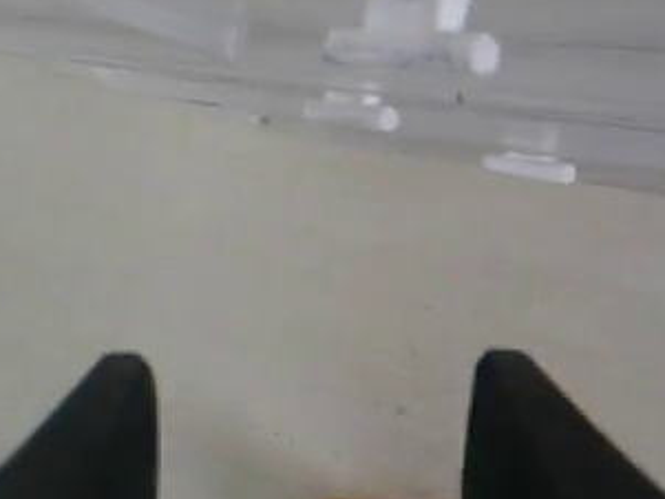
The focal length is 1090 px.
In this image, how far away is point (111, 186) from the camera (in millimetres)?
546

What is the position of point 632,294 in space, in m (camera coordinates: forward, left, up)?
(0.325, -0.088, -0.013)

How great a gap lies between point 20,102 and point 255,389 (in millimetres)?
283

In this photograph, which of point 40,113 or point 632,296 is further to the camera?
point 40,113

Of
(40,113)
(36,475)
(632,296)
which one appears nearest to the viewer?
(36,475)

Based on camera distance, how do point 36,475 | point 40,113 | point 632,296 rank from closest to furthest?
1. point 36,475
2. point 632,296
3. point 40,113

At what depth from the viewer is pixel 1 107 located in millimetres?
652

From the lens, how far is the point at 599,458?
0.097 metres

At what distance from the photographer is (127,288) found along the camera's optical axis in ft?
1.714

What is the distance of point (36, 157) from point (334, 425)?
0.938 ft

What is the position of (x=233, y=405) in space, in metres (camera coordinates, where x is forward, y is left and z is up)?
(0.451, 0.041, -0.063)

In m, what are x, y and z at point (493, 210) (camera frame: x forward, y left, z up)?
(0.366, -0.054, 0.013)

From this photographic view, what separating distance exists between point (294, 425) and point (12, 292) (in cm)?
24.4

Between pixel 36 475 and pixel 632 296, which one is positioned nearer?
pixel 36 475

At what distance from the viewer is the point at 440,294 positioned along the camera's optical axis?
1.240 feet

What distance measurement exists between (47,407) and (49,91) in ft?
0.579

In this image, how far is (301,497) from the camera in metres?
0.415

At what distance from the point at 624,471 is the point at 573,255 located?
0.828ft

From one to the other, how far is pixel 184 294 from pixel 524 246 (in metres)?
0.186

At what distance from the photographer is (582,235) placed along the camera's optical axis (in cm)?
34.0

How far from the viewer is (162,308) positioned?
1.632 feet

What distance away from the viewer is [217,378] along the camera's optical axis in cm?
46.1
